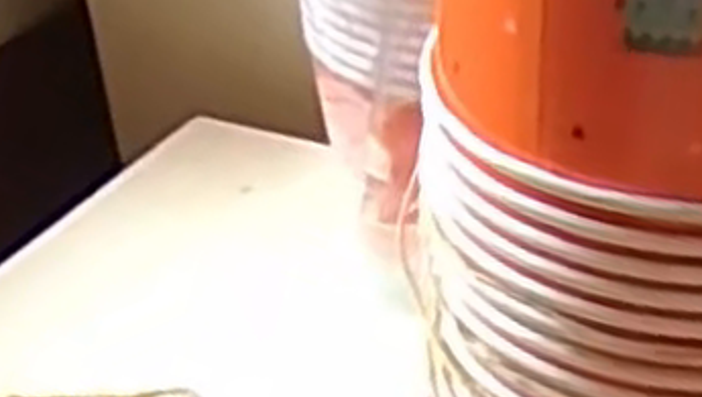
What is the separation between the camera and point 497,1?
1.195 ft

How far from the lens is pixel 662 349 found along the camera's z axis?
1.207 ft

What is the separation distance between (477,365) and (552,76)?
0.328 feet

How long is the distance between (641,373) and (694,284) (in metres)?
0.028

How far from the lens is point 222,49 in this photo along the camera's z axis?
1.087 meters

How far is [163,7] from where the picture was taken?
3.474 feet

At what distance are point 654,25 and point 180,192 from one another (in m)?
0.531

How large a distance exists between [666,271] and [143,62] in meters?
0.743

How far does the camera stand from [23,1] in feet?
4.594

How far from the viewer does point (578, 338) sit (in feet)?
1.241

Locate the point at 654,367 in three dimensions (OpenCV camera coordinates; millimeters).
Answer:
(76, 43, 370)

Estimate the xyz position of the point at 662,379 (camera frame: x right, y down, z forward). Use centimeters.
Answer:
(7.8, 4.6, 36.9)

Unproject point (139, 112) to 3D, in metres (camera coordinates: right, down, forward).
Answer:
(-0.150, -0.061, 1.072)

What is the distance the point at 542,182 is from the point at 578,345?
0.151 feet

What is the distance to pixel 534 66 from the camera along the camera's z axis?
0.354 m

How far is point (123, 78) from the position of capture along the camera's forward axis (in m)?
1.060

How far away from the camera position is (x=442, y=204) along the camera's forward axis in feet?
1.365
